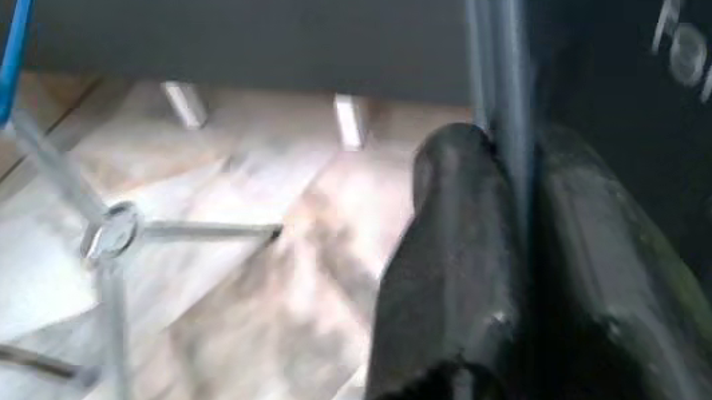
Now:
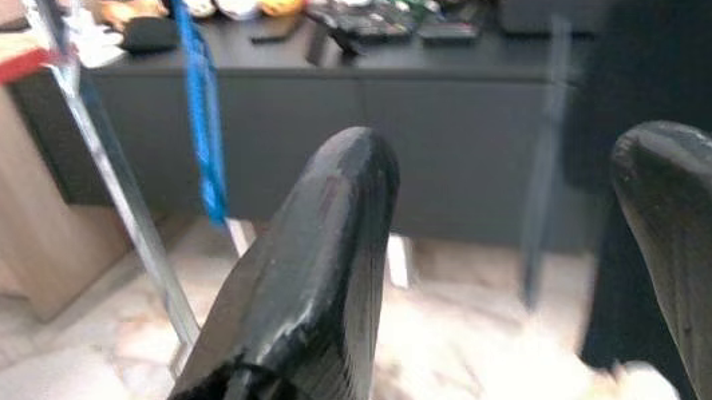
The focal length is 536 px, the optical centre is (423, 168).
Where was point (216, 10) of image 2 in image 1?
out of view
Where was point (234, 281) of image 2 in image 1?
on the gripper
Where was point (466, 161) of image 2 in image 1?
[410, 13]
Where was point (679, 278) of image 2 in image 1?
on the gripper
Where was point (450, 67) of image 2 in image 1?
out of view
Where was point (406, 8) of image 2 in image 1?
out of view
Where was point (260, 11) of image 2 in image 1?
out of view
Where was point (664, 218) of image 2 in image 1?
on the gripper
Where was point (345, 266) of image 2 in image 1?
on the gripper
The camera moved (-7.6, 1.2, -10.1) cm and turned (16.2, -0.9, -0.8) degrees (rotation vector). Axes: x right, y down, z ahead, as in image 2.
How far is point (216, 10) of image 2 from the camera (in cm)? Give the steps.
Match in image 1: out of view, so can't triangulate
Depth ≈ 122.8 cm
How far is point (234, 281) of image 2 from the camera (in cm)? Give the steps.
Match in image 1: it moves with the camera, so can't triangulate
Depth ≈ 6.5 cm
